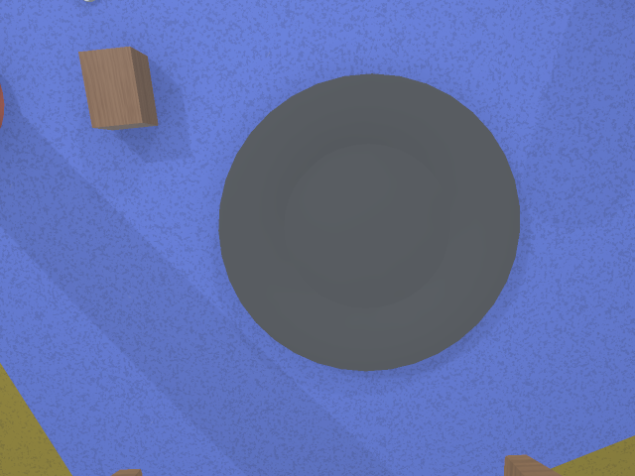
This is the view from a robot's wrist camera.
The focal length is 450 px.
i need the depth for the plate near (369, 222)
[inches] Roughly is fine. I'd estimate 13 inches.
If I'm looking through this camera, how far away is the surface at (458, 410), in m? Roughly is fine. Approximately 0.37 meters.
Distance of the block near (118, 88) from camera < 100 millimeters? no
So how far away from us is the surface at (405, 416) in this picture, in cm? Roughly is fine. That's 37 centimeters.
